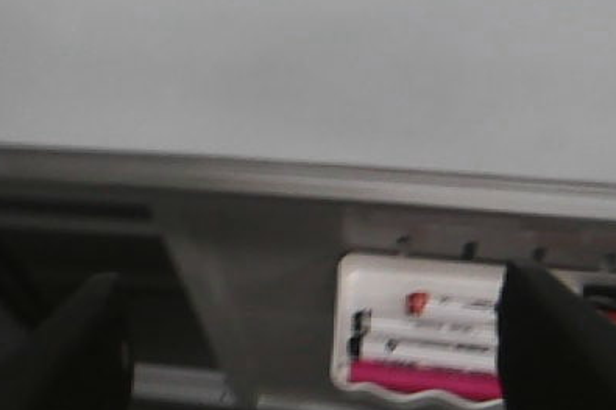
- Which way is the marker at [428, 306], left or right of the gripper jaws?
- right
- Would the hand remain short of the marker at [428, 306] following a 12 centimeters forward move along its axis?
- yes
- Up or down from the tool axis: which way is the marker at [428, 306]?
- down
